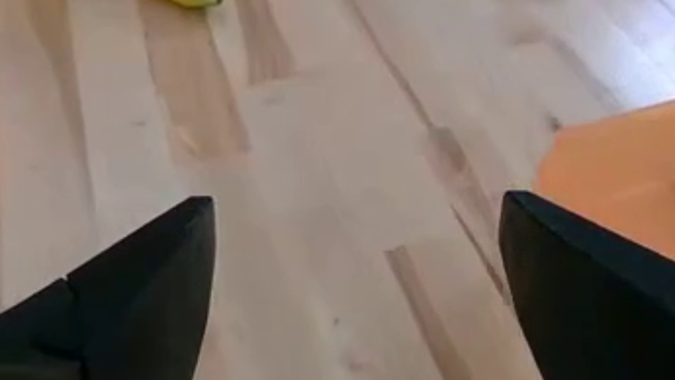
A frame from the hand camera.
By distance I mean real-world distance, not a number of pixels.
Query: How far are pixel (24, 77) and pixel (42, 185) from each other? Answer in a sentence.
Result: My estimate is 8.5 cm.
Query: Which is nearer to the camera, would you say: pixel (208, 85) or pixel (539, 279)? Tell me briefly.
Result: Pixel (539, 279), by the look of it.
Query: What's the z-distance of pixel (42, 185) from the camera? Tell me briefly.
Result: About 32.8 cm from the camera.
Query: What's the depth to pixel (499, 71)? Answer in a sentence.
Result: The camera is 39.6 cm from pixel (499, 71).
